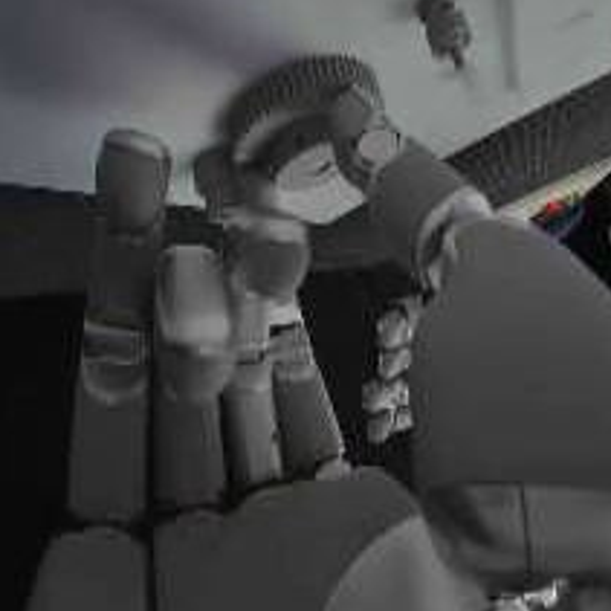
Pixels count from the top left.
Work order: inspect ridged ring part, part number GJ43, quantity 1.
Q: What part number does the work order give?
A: The part number is GJ43.
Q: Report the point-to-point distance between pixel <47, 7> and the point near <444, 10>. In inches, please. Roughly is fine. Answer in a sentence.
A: The straight-line distance between pixel <47, 7> and the point near <444, 10> is 4 inches.
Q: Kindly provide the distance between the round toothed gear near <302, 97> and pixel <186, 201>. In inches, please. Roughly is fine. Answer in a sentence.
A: The straight-line distance between the round toothed gear near <302, 97> and pixel <186, 201> is 4 inches.
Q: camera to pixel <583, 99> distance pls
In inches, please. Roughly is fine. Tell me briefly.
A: The depth of pixel <583, 99> is 9 inches.
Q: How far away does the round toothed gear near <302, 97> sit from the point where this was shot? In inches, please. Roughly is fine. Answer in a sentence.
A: By my estimate, the round toothed gear near <302, 97> is 4 inches from the camera.
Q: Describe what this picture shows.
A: A grey, jointed robotic hand reaches over a pale surface, with a round ridged part by its fingertips and a small dark item farther away.
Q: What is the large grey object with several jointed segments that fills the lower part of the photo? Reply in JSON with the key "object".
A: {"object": "robotic hand"}
